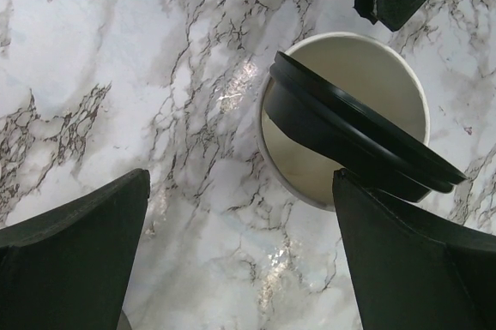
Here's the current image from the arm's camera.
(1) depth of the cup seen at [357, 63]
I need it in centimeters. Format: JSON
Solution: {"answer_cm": 17.7}
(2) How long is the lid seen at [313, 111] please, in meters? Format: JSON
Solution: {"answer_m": 0.067}
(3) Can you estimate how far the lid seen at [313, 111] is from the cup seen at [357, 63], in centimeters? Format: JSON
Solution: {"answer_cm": 8.0}
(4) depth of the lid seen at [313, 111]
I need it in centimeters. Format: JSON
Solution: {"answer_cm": 11.1}
